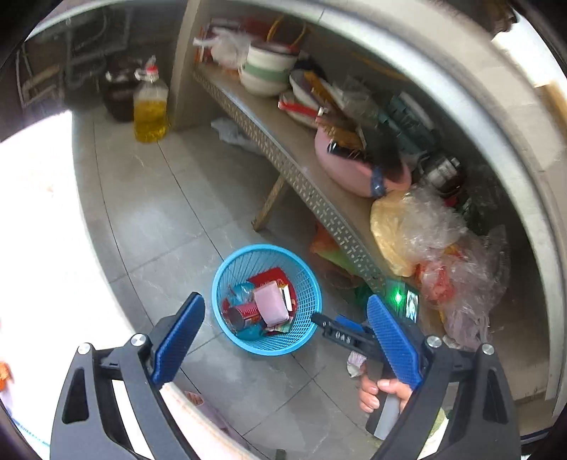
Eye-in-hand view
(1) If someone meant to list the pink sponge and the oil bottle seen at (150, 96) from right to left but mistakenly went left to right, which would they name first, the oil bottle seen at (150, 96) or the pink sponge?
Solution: the oil bottle
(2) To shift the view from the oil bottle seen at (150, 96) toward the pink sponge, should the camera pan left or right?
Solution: right
